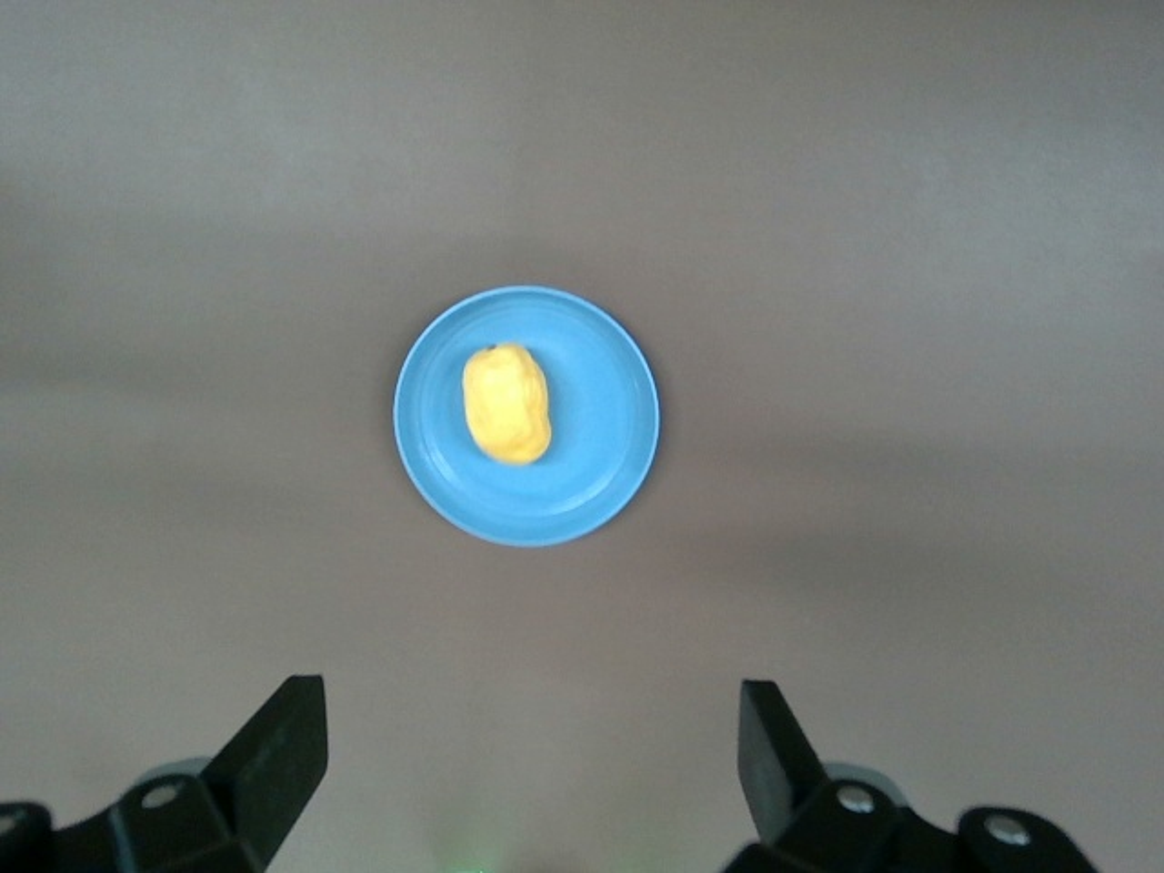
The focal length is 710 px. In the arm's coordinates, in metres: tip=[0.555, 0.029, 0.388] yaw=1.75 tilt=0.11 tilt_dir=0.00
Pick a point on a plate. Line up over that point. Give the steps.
Plate: at (548, 501)
Spot straight below the gripper: (576, 406)
Error right in the image: about -0.024 m
Error up in the image: about -0.075 m
Image right, in the arm's axes = (cos(yaw), sin(yaw)) = (cos(1.75), sin(1.75)) = (-0.178, 0.984)
Image up, in the arm's axes = (-sin(yaw), cos(yaw)) = (-0.984, -0.178)
Move = error right * image right + error up * image up = -0.024 * (-0.178, 0.984) + (-0.075) * (-0.984, -0.178) = (0.078, -0.010) m
Target = tip + move = (0.555, 0.029) + (0.078, -0.010) = (0.633, 0.019) m
Length of the move = sqrt(0.078^2 + (-0.010)^2) = 0.079 m
Lined up before the move (within 0.02 m)? 0.079 >= 0.02, so no
